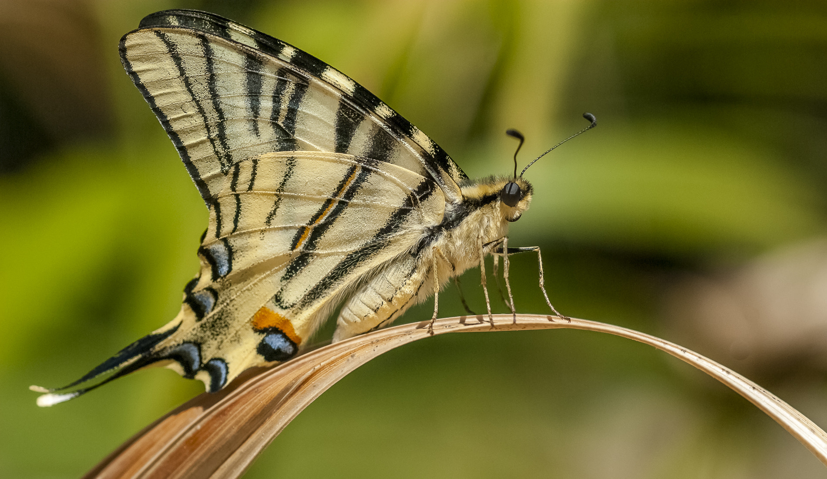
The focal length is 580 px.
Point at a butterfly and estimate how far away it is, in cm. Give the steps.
Pixel: (296, 201)
Endpoints: (122, 59), (553, 308)
Apparent size = √((553 − 122)² + (308 − 59)²) = 498 px
Real size ≈ 5.3 cm
Distance from the camera = focal length × real size ÷ apparent size = 580 × 5.3 ÷ 498 = 6.2 cm
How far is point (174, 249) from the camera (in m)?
0.081
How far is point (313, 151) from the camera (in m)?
0.061
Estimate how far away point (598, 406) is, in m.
0.086
